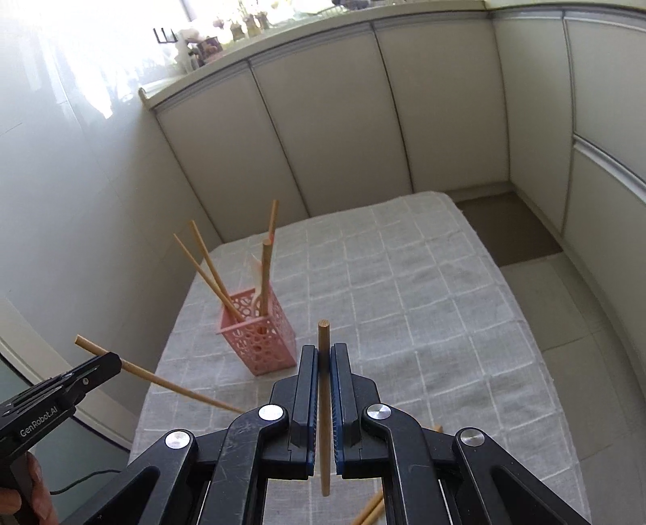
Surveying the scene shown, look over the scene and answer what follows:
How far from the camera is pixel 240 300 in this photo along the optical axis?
0.410m

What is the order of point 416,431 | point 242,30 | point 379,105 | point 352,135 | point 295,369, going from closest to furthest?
1. point 416,431
2. point 295,369
3. point 379,105
4. point 352,135
5. point 242,30

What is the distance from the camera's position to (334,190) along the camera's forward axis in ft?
3.429

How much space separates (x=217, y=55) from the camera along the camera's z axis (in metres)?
1.094

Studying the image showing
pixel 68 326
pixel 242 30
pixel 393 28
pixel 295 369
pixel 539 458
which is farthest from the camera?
pixel 242 30

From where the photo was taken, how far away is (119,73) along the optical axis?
658 mm

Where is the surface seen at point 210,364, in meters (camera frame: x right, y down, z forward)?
(-0.182, 0.148, 0.445)

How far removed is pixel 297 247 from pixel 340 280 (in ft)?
0.482

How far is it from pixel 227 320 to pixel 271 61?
0.799 m

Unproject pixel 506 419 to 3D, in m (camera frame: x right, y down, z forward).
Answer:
(0.197, 0.159, 0.254)

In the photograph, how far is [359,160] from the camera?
967mm

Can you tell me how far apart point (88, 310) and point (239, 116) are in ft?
2.415

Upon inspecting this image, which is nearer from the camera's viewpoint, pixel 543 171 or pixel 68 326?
pixel 68 326

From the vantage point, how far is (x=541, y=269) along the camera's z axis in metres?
0.733

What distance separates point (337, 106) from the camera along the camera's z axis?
0.845m

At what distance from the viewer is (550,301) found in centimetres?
65.0

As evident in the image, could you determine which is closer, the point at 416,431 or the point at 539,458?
the point at 416,431

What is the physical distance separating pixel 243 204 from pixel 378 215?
0.665m

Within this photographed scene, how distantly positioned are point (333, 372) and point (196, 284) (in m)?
0.620

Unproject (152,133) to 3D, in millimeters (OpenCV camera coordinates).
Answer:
(-591, -478, 837)

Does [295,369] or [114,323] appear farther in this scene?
[114,323]

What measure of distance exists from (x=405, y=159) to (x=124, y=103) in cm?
97.0

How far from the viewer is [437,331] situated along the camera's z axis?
371 mm
